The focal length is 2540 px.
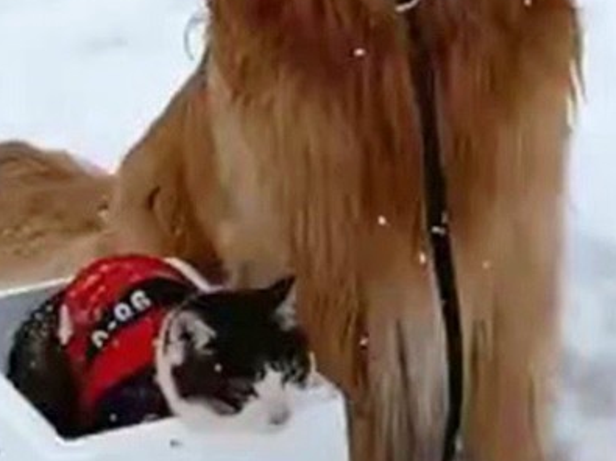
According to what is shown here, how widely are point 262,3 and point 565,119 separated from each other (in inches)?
17.1

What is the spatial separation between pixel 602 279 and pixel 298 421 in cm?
98

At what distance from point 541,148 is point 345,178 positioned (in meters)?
0.27

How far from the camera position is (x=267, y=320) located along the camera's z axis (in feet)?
10.4

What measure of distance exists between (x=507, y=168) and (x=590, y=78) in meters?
1.46

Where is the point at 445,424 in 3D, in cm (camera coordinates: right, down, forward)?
(19, 27, 358)

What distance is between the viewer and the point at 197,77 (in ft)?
11.9

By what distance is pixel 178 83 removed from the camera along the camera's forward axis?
4.90m

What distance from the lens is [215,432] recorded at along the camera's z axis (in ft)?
10.4

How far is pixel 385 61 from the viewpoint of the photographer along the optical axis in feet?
10.8

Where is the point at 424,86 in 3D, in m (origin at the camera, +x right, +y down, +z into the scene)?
(0.15, -0.19, 3.29)

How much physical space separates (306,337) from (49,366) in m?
0.34

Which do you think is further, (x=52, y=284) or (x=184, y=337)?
(x=52, y=284)

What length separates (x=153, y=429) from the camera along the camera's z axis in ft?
10.4

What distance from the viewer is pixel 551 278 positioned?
11.4 feet

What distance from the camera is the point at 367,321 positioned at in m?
3.45

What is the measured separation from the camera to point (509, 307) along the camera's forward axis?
11.4ft

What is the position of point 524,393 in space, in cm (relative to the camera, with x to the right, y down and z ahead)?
(30, 23, 350)

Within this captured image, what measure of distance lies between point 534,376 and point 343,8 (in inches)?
24.1
